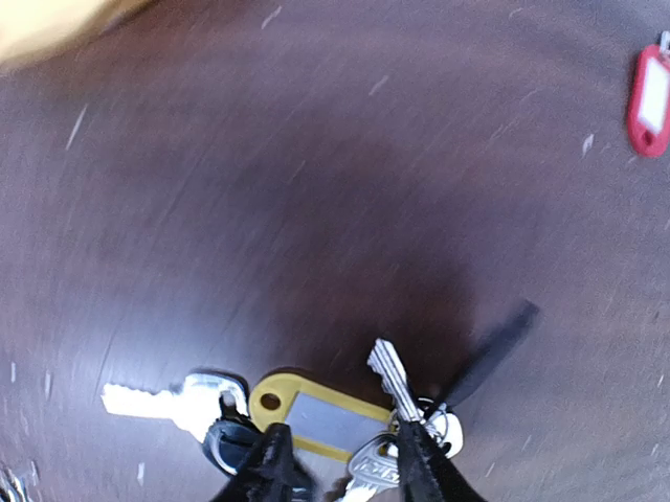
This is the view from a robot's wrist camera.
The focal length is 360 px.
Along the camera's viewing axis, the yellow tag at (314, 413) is ninety-seven millimetres out.
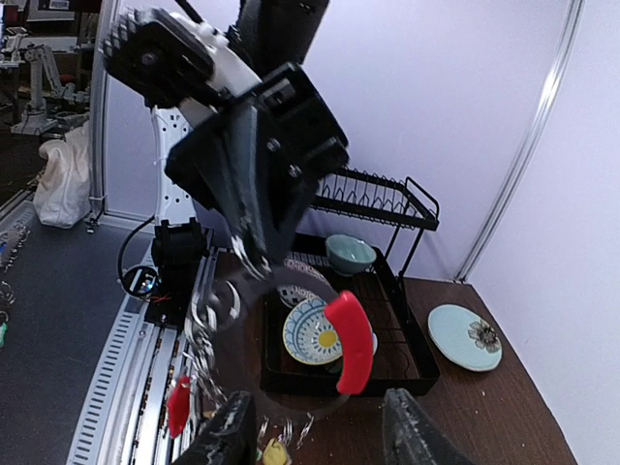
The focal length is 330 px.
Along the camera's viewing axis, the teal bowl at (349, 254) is seven hundred fifty-seven millimetres out.
